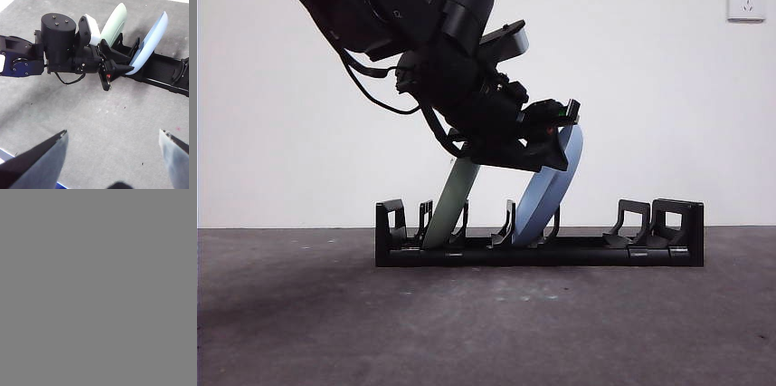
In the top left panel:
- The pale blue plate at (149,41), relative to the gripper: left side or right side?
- My answer: right.
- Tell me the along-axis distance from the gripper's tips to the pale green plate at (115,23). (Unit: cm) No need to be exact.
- Something like 39 centimeters.
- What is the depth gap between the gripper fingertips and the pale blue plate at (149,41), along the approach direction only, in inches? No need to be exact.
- 14 inches more.
